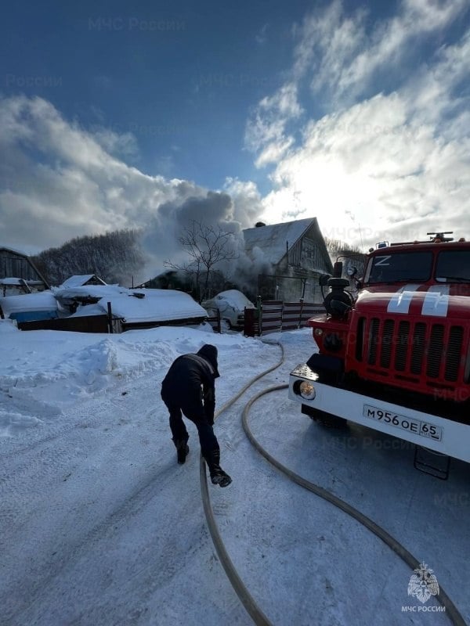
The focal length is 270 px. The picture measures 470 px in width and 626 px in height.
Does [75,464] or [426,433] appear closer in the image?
[426,433]

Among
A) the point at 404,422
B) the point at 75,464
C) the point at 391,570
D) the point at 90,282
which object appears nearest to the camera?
the point at 391,570

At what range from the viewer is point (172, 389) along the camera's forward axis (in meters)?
2.65

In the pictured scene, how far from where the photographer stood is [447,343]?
2.37m

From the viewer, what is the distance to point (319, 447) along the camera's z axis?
129 inches

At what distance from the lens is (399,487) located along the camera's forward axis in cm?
268

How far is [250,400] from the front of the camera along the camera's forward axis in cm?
441

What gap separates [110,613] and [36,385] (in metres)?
3.73

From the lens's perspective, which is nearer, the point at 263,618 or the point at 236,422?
the point at 263,618

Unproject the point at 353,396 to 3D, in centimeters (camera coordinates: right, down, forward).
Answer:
(116, 81, 261)

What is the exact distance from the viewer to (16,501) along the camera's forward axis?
242 centimetres

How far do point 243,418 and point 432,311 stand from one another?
2.64 metres

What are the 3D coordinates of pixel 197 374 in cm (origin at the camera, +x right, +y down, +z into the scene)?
(-37, 61, 268)

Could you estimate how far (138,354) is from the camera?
251 inches

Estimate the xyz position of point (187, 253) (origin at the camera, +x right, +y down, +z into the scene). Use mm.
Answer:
(-3410, -4311, 19312)

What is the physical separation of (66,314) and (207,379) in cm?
1348

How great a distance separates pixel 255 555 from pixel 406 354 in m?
2.13

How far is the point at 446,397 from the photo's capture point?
2387mm

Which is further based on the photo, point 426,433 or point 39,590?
point 426,433

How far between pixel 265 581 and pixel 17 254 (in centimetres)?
2597

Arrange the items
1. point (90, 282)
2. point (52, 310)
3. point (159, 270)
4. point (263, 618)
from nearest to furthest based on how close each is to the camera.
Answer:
point (263, 618)
point (52, 310)
point (159, 270)
point (90, 282)

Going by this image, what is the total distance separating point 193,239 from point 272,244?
6.20 metres

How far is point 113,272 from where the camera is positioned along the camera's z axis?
52.5m
